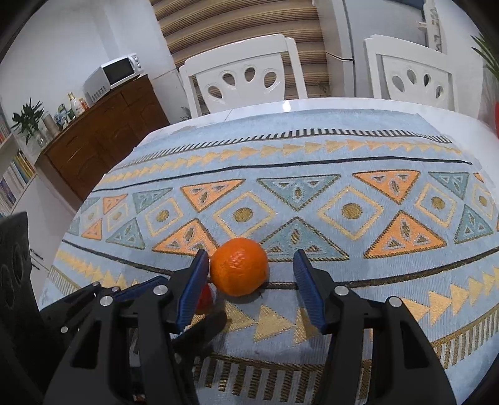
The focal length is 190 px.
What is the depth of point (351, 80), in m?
0.724
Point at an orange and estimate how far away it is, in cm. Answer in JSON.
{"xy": [238, 266], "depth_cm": 11.6}
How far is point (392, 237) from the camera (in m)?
0.125
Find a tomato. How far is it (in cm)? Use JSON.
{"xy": [205, 299], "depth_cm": 12.6}
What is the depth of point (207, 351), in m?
0.108
